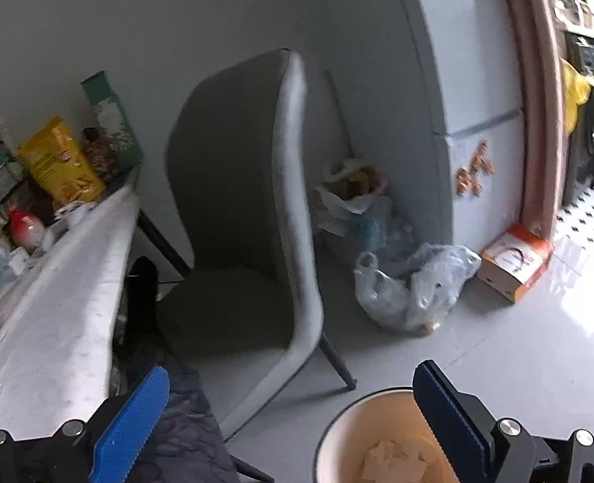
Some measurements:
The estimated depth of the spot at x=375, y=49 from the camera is 29 inches.
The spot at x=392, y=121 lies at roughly 34 inches from the camera.
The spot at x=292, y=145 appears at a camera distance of 16 inches.
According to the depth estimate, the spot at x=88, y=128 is 30 inches from the camera.
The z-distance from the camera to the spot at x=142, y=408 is 3 inches.
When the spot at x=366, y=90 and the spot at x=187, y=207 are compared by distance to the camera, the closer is the spot at x=187, y=207.
